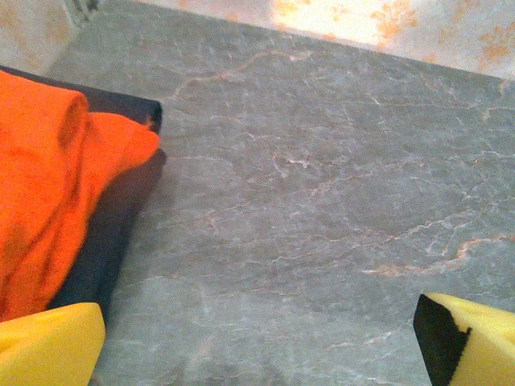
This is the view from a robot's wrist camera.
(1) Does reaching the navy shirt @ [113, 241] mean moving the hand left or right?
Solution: Left.
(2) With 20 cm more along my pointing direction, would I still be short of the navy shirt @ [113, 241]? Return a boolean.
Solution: False
